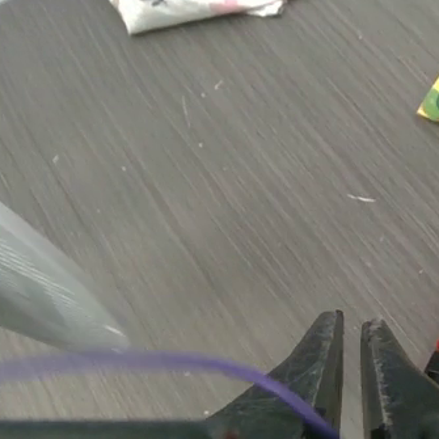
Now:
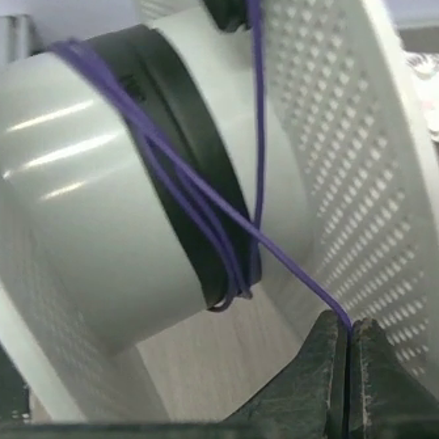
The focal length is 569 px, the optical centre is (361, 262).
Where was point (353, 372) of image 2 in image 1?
on the gripper
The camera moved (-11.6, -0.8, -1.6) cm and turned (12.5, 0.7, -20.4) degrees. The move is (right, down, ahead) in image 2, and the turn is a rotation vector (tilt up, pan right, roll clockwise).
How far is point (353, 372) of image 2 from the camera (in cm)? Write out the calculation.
Same point in image 1: it moves with the camera, so can't triangulate
Depth ≈ 10.6 cm
